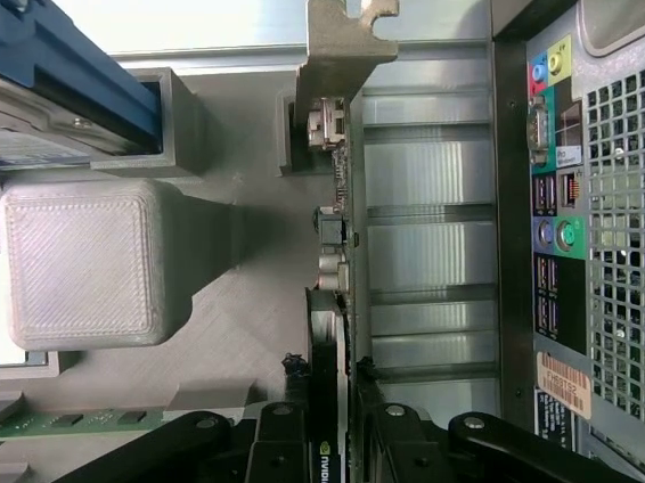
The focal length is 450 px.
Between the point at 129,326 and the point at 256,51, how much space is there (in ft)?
0.582

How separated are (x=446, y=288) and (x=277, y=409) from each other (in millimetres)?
139

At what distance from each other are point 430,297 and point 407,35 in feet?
0.422

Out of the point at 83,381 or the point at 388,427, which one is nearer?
the point at 388,427

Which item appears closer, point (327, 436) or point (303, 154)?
point (327, 436)

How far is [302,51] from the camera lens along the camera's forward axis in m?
0.216

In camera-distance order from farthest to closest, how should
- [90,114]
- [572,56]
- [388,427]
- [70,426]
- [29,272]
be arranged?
[70,426]
[572,56]
[90,114]
[388,427]
[29,272]

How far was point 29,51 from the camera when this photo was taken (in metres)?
0.092

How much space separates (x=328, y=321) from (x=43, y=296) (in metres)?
0.083

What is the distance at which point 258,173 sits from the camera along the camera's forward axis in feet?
0.700

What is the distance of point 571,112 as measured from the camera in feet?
0.571

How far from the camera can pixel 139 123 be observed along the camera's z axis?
0.155 metres

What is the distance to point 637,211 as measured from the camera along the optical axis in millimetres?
143

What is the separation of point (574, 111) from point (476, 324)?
0.107 meters

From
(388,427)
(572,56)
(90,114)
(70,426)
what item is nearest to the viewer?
(388,427)

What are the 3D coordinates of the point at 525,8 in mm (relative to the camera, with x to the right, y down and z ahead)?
(80, -92, 177)

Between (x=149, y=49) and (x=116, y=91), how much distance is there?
0.091 meters

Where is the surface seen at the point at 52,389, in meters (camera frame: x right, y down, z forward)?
(-0.130, 0.071, 0.212)

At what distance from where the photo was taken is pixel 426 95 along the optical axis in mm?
219

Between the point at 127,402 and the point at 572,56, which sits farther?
the point at 127,402

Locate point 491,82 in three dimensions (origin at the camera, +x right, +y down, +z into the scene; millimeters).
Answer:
(80, -75, 212)

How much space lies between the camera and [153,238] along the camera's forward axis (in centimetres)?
7.3

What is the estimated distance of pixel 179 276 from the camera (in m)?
0.082
